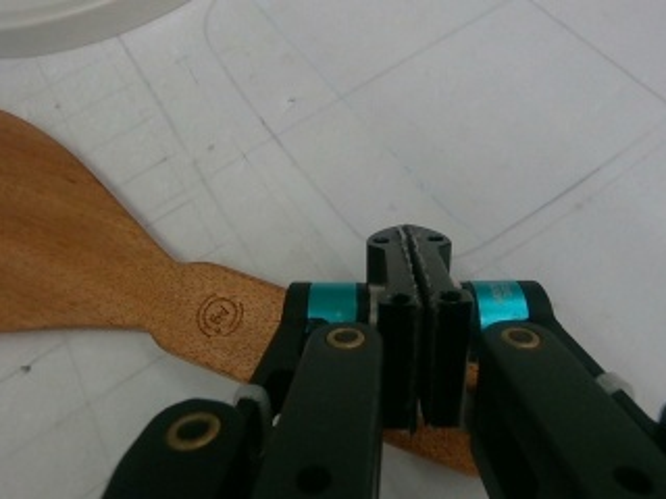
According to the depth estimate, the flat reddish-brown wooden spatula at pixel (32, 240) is 134 millimetres from the camera.
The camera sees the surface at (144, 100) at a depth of 160 millimetres.
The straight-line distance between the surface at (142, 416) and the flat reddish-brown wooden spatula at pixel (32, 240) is 62 millimetres.
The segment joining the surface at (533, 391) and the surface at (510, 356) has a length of 7 millimetres.
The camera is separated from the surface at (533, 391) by 55 millimetres.
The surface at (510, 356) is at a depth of 62 millimetres.
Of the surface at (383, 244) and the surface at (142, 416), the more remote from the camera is the surface at (142, 416).
